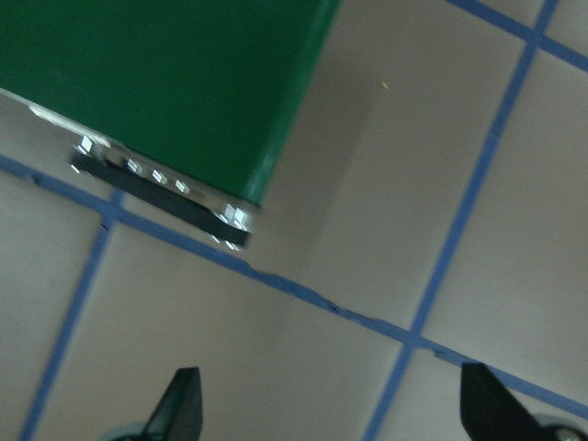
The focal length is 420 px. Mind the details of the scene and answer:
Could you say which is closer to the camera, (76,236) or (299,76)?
(299,76)

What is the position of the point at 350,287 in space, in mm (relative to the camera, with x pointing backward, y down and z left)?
(-325, 52, -40)

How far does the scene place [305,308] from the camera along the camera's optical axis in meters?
0.324

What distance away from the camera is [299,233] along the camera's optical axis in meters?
0.321

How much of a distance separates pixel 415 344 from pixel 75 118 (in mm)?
284

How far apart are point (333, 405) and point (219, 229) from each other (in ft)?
0.550

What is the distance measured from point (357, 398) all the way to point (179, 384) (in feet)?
0.764

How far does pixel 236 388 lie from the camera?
1.067 ft

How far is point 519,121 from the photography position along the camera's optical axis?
0.325 meters

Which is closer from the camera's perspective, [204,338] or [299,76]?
[299,76]

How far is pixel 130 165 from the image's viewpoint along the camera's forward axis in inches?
10.97

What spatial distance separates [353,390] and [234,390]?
91 mm

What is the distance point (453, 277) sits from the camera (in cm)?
32.9

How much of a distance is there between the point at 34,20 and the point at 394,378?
1.124 ft

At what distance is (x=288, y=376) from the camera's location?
0.326 metres

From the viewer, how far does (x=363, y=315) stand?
1.074 feet

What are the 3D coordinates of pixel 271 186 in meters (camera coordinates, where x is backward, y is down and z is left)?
(-0.317, -0.025, 0.020)

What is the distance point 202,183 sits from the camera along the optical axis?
0.259 meters

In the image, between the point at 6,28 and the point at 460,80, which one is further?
the point at 460,80

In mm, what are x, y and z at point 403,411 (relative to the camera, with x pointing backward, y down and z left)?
(-334, 151, -83)

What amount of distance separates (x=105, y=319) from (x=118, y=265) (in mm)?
42
